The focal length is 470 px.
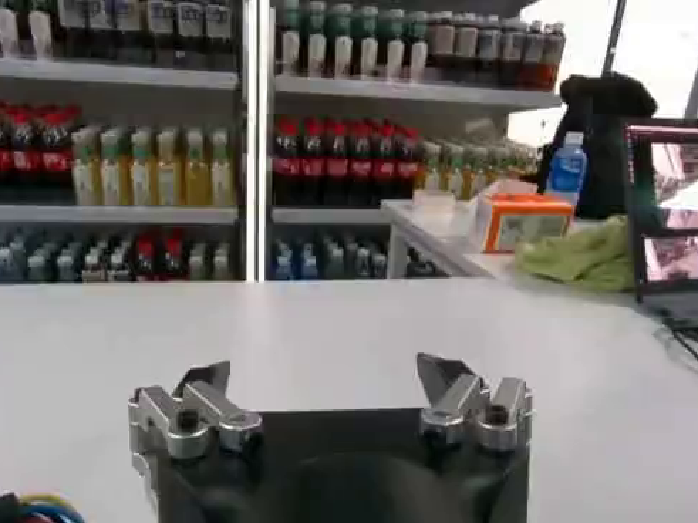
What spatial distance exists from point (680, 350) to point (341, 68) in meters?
1.069

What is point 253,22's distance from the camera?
1066mm

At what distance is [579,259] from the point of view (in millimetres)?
706

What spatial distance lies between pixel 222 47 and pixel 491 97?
776mm

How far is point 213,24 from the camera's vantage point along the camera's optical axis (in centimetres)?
120.5

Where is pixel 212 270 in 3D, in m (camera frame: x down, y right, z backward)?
(0.028, -0.407, -1.373)

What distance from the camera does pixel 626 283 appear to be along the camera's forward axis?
69.5 cm

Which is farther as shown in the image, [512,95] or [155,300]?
[512,95]

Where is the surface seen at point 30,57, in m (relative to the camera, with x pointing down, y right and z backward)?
(-0.514, -0.802, -1.128)

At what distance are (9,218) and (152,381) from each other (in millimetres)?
1083

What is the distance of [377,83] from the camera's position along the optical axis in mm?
1326

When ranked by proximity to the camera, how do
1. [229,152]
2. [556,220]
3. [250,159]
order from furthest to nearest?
[229,152] → [250,159] → [556,220]

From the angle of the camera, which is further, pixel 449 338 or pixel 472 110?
pixel 472 110

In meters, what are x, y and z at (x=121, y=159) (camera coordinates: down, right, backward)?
(-0.273, -0.612, -1.224)

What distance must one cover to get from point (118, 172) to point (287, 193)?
1.516 ft

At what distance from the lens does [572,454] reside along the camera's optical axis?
34.7cm

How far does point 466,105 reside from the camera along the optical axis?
1724 mm

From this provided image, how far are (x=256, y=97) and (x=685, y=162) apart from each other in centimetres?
85.1

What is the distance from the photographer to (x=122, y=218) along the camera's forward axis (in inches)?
48.28

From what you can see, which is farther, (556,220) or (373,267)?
(373,267)

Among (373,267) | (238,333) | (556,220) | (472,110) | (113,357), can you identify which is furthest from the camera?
(472,110)

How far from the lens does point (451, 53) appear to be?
1.362 metres

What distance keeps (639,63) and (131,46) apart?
206.0 centimetres
